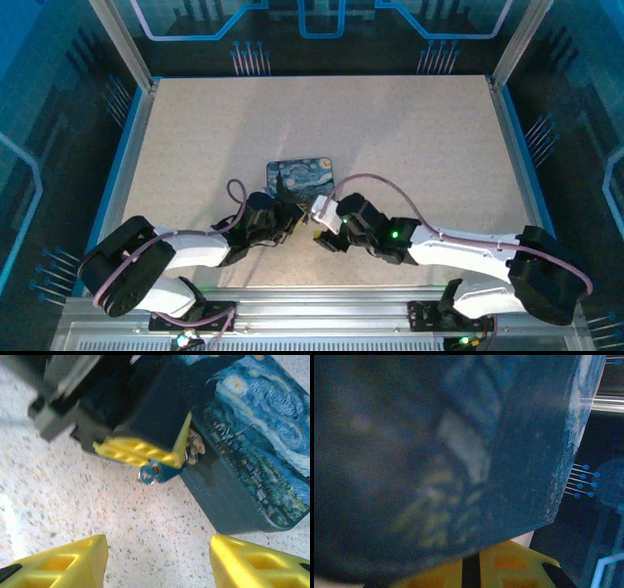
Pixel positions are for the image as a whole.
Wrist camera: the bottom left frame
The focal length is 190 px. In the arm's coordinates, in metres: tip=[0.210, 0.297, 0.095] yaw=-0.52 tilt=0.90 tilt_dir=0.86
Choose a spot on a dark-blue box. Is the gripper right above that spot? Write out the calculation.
Dark-blue box: pixel (261, 452)
Going straight down, the gripper lands at: (136, 550)
Offset right in the picture ≈ 0.082 m
Offset up in the picture ≈ 0.066 m
Picture right, in the arm's axes = (cos(yaw), sin(yaw)) = (cos(-0.52), sin(-0.52)) = (0.868, -0.497)
Picture up, in the arm's axes = (-sin(yaw), cos(yaw)) = (0.497, 0.868)
Move = offset right · picture right + offset up · picture up = 0.082 · (0.868, -0.497) + 0.066 · (0.497, 0.868) = (0.104, 0.017) m
New position = tip + move = (0.210, 0.297) + (0.104, 0.017) = (0.314, 0.314) m
Length of the move = √(0.104² + 0.017²) = 0.105 m
Lined up (within 0.02 m)? 0.105 ≥ 0.02, so no
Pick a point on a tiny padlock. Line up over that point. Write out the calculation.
Tiny padlock: pixel (155, 473)
Going straight down, the gripper lands at: (136, 550)
Offset right in the picture ≈ 0.004 m
Offset up in the picture ≈ 0.049 m
Picture right, in the arm's axes = (cos(yaw), sin(yaw)) = (cos(-0.52), sin(-0.52)) = (0.868, -0.497)
Picture up, in the arm's axes = (-sin(yaw), cos(yaw)) = (0.497, 0.868)
Move = offset right · picture right + offset up · picture up = 0.004 · (0.868, -0.497) + 0.049 · (0.497, 0.868) = (0.028, 0.041) m
New position = tip + move = (0.210, 0.297) + (0.028, 0.041) = (0.238, 0.338) m
Length of the move = √(0.028² + 0.041²) = 0.050 m
Lined up to begin with (within 0.02 m)? 0.050 ≥ 0.02, so no
